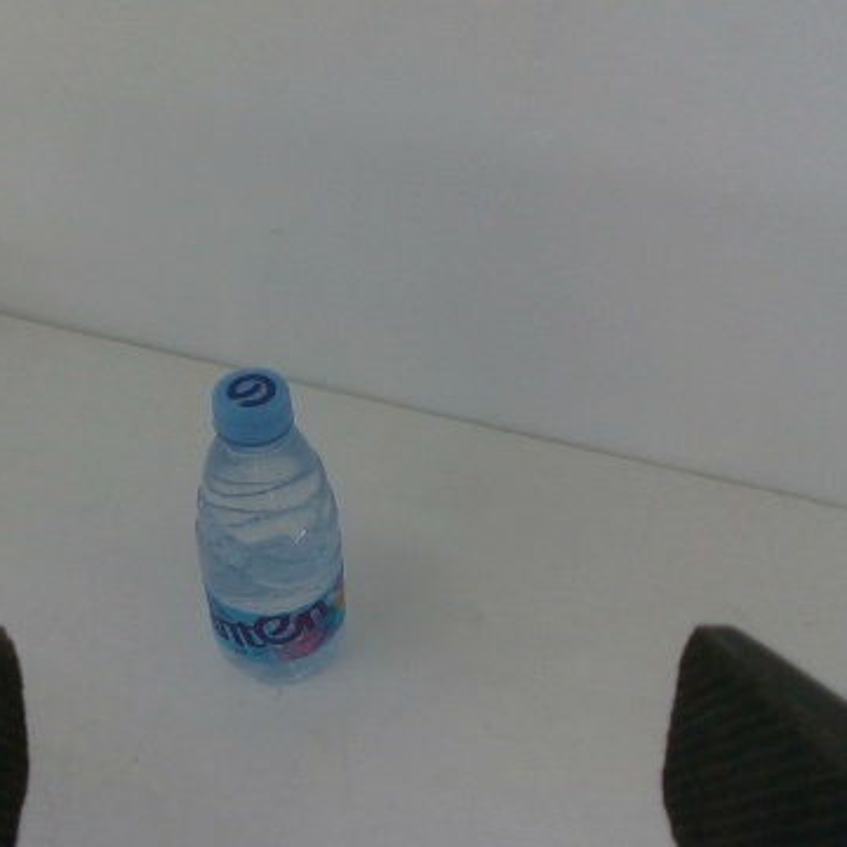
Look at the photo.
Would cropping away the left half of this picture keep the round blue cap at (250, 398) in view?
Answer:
No
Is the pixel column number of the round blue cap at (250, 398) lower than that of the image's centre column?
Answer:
Yes
